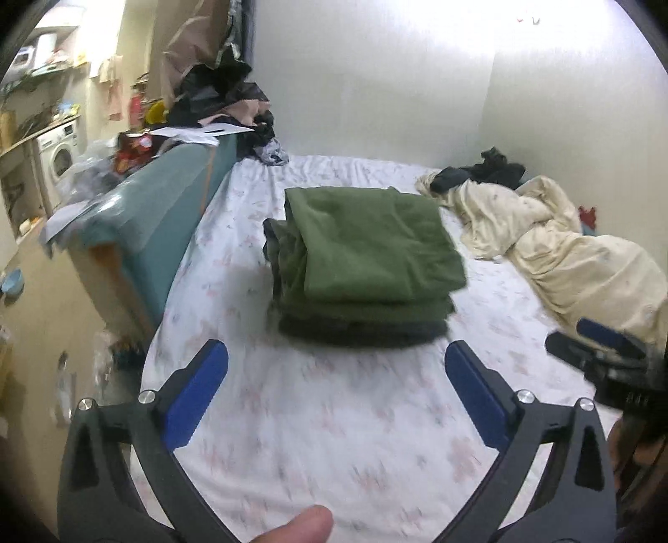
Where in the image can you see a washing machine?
(59,159)

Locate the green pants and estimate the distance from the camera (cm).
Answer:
[367,259], 35.1 cm

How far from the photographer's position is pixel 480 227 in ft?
2.587

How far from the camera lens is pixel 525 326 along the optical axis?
491 millimetres

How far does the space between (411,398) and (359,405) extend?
8.5 cm

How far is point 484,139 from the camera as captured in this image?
1.332 metres

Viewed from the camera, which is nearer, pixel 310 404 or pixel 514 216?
pixel 310 404

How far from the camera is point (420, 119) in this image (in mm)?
1310

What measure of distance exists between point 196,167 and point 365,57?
3.840 feet

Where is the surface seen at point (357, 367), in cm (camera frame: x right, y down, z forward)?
(3.4, 15.5, 38.3)

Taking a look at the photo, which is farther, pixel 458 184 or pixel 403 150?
pixel 403 150

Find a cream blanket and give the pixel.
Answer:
(563, 251)

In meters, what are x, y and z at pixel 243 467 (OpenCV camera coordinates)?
(-0.112, 0.241, 0.228)

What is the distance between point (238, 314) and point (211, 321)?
4.8 centimetres

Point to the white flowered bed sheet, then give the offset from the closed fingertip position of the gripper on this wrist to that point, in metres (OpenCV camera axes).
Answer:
(334, 418), offset (-0.001, 0.170, 0.180)

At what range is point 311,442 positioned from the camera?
10.85 inches

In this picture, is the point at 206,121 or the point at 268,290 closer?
the point at 268,290

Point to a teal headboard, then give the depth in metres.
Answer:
[163,216], 0.343 metres

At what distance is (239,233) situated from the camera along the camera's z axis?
576 mm

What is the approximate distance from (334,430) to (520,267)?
0.736 meters

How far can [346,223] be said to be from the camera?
1.233 ft

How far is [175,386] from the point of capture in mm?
70
